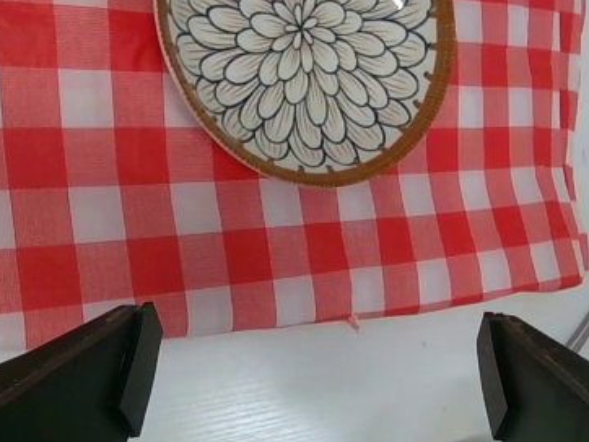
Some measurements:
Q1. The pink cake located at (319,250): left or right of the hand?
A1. This photo doesn't show any pink cake.

Q2. What's the distance to the plate located at (303,17) from the camera position, in cm?
A2. The camera is separated from the plate located at (303,17) by 40.7 centimetres.

